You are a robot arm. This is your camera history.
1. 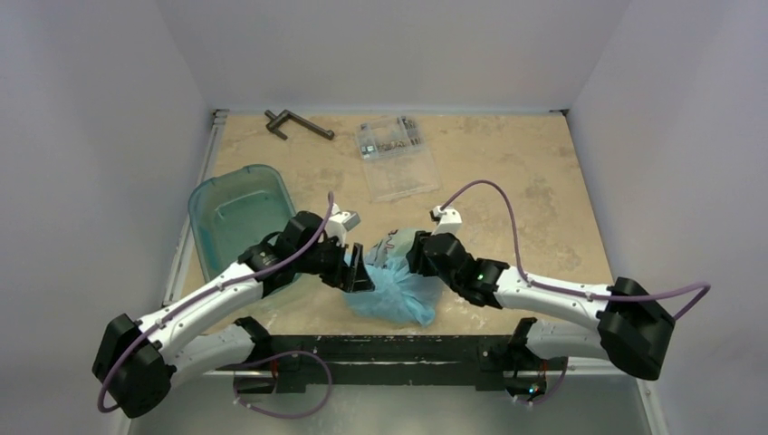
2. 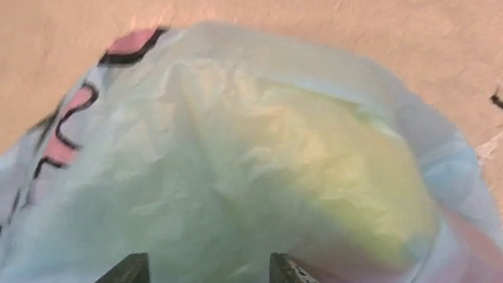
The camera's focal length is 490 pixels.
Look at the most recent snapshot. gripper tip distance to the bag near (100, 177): 4 centimeters.
